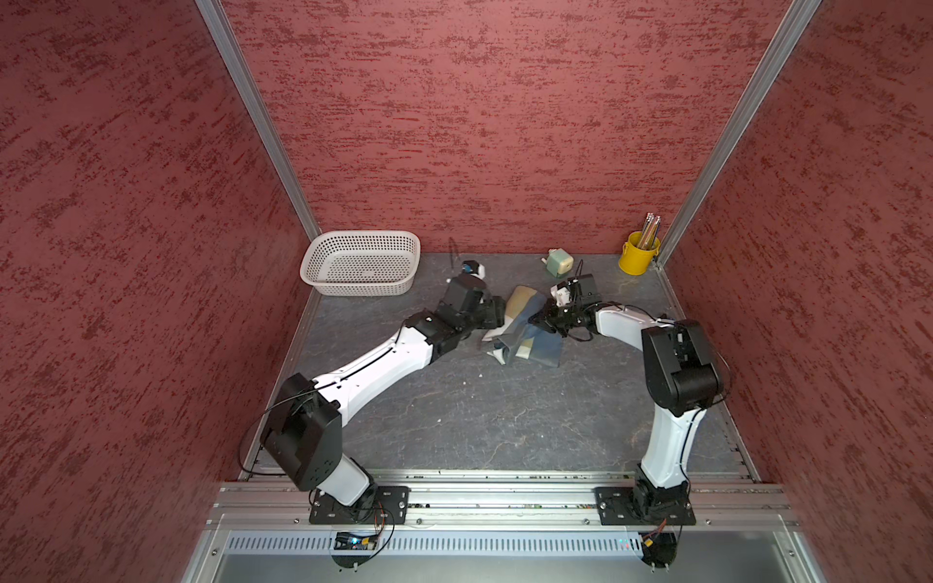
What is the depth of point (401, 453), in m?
0.826
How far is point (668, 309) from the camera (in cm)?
110.2
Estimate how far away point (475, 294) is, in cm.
63.3
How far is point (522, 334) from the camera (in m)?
0.943
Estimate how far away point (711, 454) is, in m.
0.833
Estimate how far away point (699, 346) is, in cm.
55.5
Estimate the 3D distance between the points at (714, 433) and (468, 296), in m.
0.730
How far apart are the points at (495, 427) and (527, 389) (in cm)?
13.0
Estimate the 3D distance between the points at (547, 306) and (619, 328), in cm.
24.9
